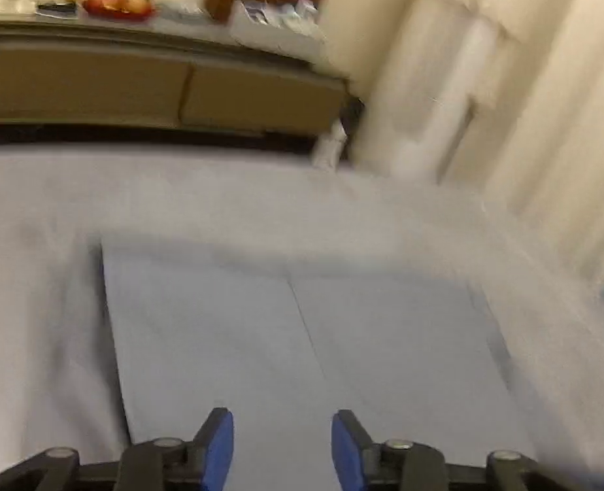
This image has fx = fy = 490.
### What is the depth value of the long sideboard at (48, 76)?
111.2 cm

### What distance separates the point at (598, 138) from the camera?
158.3 cm

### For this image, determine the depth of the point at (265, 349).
28.5 cm

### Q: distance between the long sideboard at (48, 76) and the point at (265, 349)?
116.4 cm

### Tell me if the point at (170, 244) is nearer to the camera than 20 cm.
no

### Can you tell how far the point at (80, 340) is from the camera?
24.8 cm

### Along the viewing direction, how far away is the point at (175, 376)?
24.3 cm

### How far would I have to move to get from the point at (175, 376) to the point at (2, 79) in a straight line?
118.0 cm

